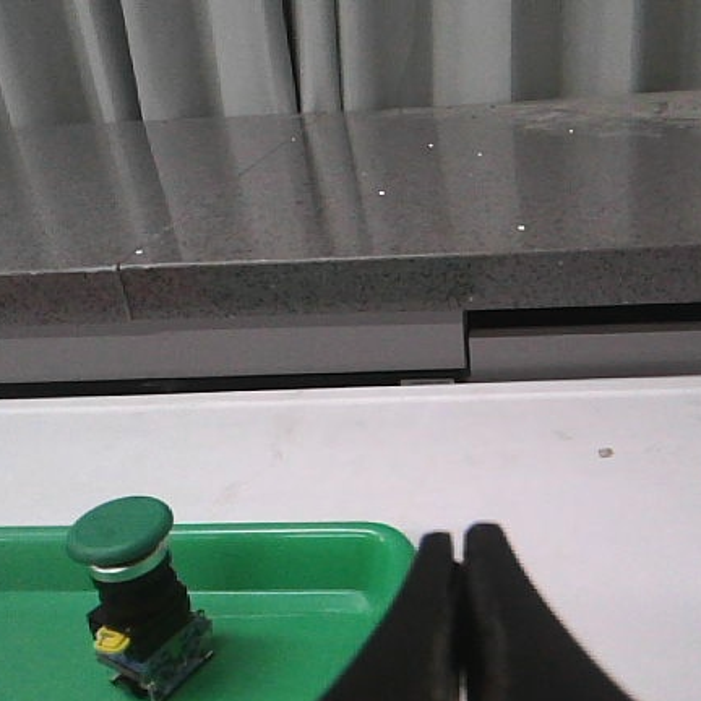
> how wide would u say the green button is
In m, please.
0.036
